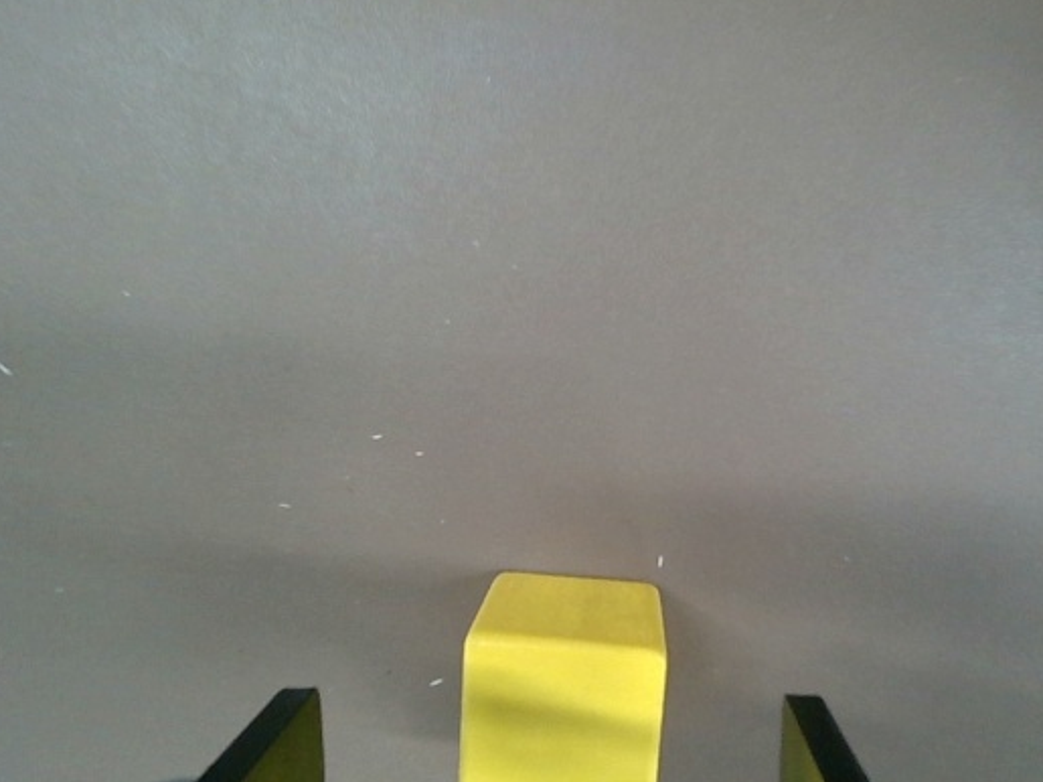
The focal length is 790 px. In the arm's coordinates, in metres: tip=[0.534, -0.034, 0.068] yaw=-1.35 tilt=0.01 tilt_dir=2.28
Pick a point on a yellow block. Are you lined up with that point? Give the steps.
Yellow block: at (568, 659)
Where the gripper would land: (564, 673)
Error right in the image ≈ 0.001 m
Error up in the image ≈ 0.004 m
Image right, in the arm's axes = (cos(yaw), sin(yaw)) = (cos(-1.35), sin(-1.35)) = (0.219, -0.976)
Image up, in the arm's axes = (-sin(yaw), cos(yaw)) = (0.976, 0.219)
Move = error right × image right + error up × image up = 0.001 × (0.219, -0.976) + 0.004 × (0.976, 0.219) = (0.004, 0.000) m
Target = tip + move = (0.534, -0.034) + (0.004, 0.000) = (0.538, -0.034) m
Distance to move = √(0.004² + 0.000²) = 0.004 m
Lined up (within 0.02 m)? 0.004 < 0.02, so yes
